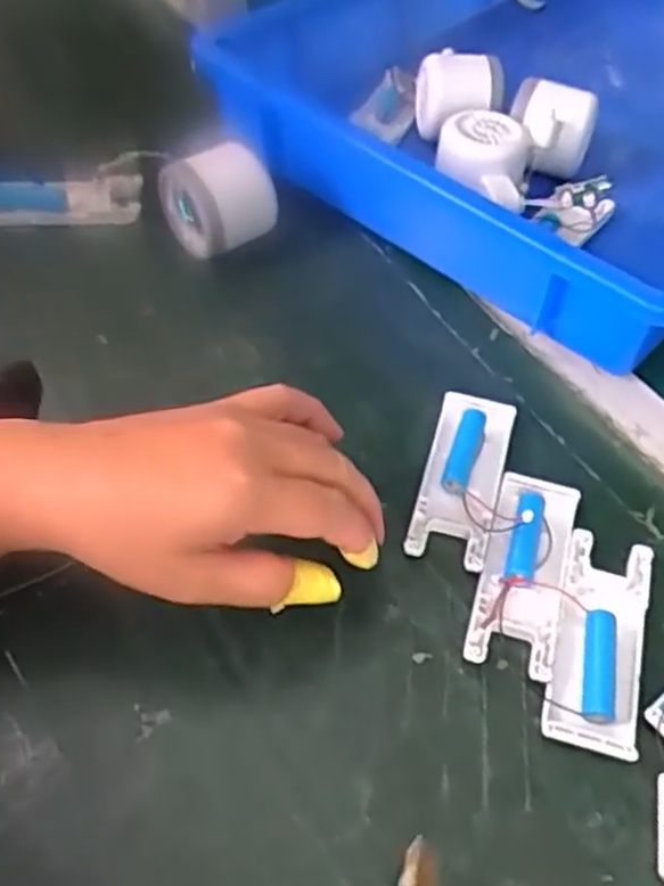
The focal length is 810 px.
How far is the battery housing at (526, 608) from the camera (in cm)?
38.7
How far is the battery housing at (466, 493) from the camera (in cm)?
42.1
